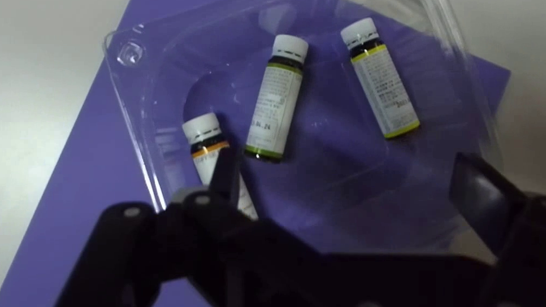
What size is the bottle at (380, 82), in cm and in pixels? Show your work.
Real span ~ 7.6 cm
Edge pixels: (354, 22), (403, 133)
Span in pixels = sqrt((403 - 354)**2 + (133 - 22)**2) = 121 px
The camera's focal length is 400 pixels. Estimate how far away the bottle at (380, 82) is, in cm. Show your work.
Distance = focal length * real span / span in pixels = 400 * 7.6 / 121 = 25.1 cm
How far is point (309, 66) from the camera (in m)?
0.266
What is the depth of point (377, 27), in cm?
27.2
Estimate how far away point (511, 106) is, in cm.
28.3
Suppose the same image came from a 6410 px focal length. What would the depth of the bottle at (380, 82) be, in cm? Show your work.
Distance = focal length * real span / span in pixels = 6410 * 7.6 / 121 = 402.6 cm
